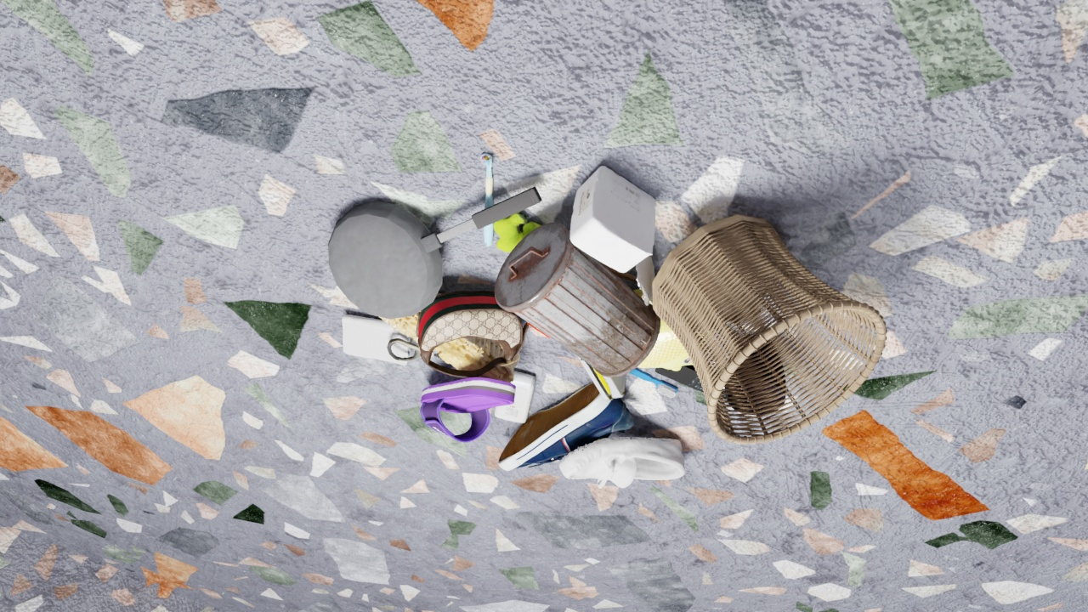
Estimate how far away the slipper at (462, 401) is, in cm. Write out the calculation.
Edge pixels: (421, 399), (513, 399)
True size across the view ≈ 15.4 cm
Size in the image = 513 - 421 = 92 px
Focal length ≈ 780 px
Depth = focal length × true size / size in the image = 780 × 15.4 / 92 = 130.6 cm
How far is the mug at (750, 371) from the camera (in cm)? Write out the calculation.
Edge pixels: (767, 342), (766, 414)
True size across the view ≈ 10.6 cm
Size in the image = √((767 - 766)² + (414 - 342)²) = 72 px
Depth = focal length × true size / size in the image = 780 × 10.6 / 72 = 114.8 cm
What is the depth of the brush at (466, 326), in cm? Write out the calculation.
Edge pixels: (415, 332), (525, 332)
True size across the view ≈ 17.5 cm
Size in the image = 525 - 415 = 110 px
Depth = focal length × true size / size in the image = 780 × 17.5 / 110 = 124.1 cm
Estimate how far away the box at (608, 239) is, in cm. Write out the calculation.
Edge pixels: (601, 166), (648, 304)
True size across the view ≈ 18.7 cm
Size in the image = √((648 - 601)² + (304 - 166)²) = 146 px
Depth = focal length × true size / size in the image = 780 × 18.7 / 146 = 99.9 cm
